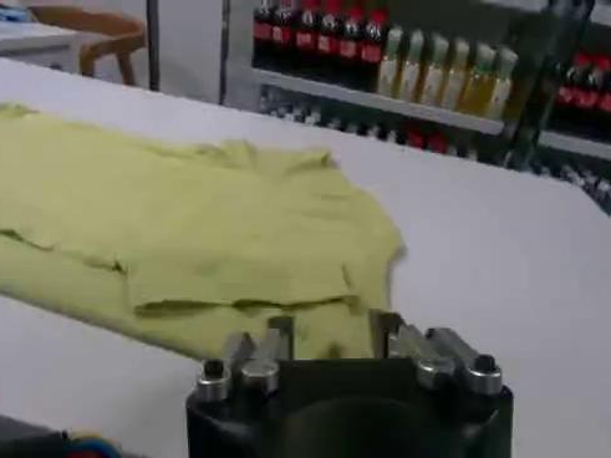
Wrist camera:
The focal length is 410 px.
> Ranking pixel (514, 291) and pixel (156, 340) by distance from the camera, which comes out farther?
pixel (514, 291)
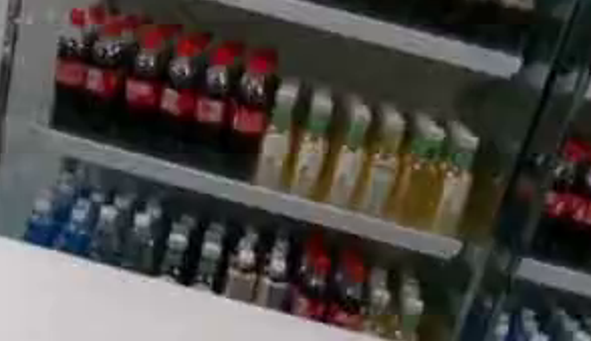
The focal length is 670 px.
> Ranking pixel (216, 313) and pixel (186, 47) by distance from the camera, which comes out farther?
pixel (186, 47)
